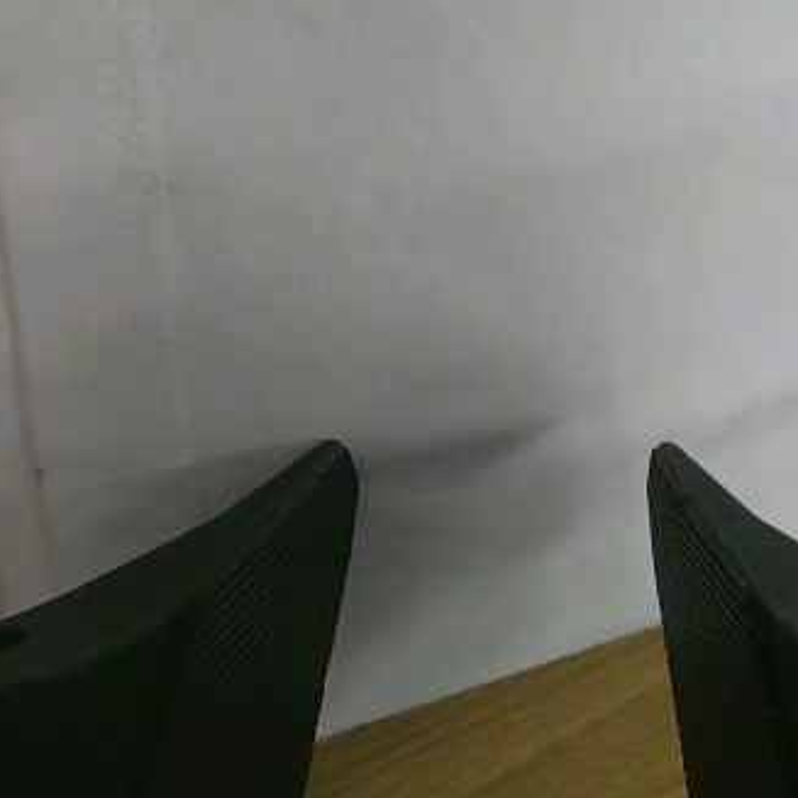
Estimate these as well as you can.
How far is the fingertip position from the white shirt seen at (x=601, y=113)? 5.9 cm
